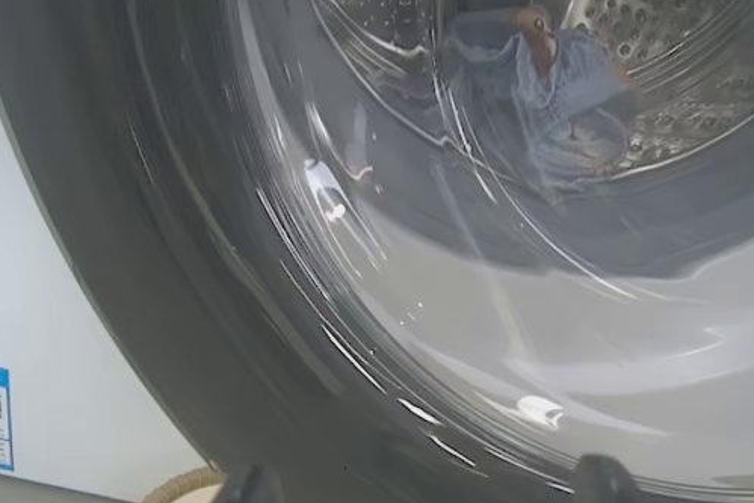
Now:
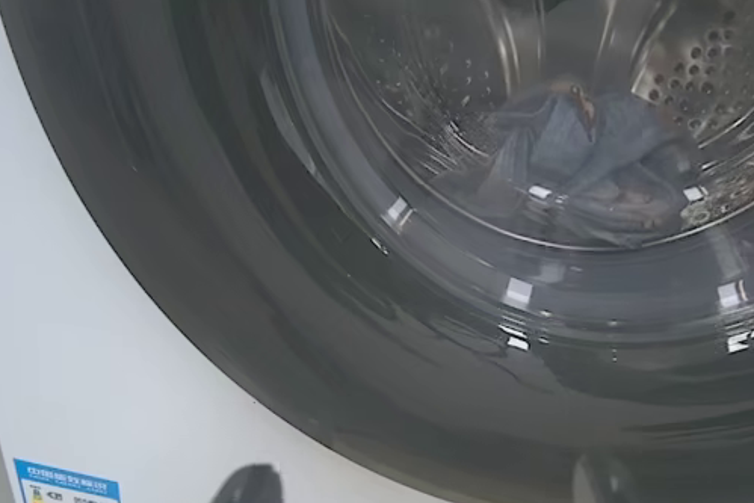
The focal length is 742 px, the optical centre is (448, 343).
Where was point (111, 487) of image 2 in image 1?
[0, 374]
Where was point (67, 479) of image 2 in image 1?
out of view
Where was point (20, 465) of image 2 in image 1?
out of view
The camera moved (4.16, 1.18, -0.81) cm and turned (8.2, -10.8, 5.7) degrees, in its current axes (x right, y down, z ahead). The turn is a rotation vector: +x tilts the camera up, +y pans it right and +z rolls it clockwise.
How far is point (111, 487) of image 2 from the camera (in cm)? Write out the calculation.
Match in image 1: (0, 374)
Lens distortion: small
With the camera's turn undone = (0, 374) rotated by (-8.2, 10.8, -5.7) degrees = (176, 509)
Parallax in x = 176 − 111 = 65 px
Pixels from centre = 176 − 448 = -272 px
Depth = (focal length × move right − pixels from centre × move ahead) / parallax = (742 × 4.16 − (-272) × (-0.81)) / 65 = (3086.72 − 220.32) / 65 = 2866.4 / 65 = 44.1 cm
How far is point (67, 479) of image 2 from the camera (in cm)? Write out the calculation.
Match in image 1: out of view, so can't triangulate
Depth by eye ≈ 44.4 cm
